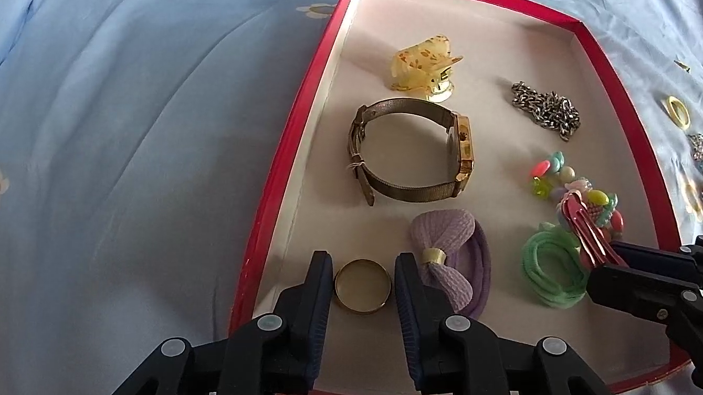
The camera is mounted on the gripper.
The way the gold-faced metal wristwatch at pixel 457,125 must go, vertically in the frame, to land at the red-rimmed tray at pixel 507,37 is up.
versus the red-rimmed tray at pixel 507,37, the gold-faced metal wristwatch at pixel 457,125 in camera depth: closer
